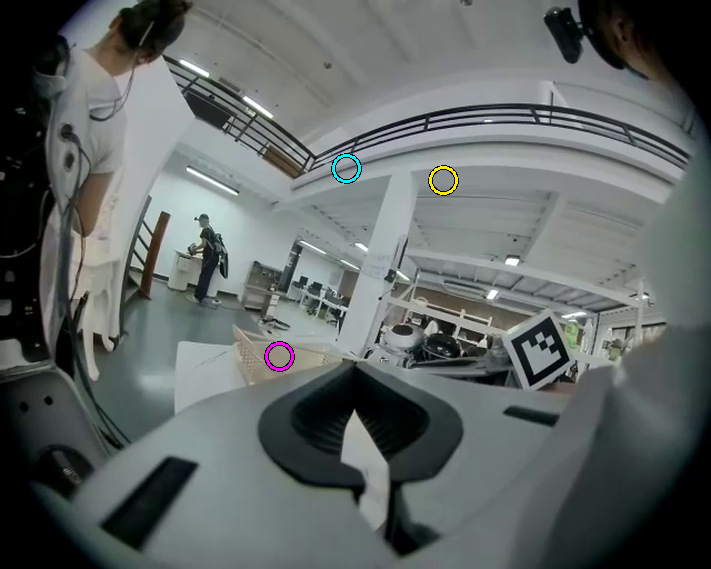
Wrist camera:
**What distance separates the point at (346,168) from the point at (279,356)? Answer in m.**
2.40

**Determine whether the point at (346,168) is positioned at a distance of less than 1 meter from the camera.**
no

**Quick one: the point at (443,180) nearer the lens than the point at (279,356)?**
no

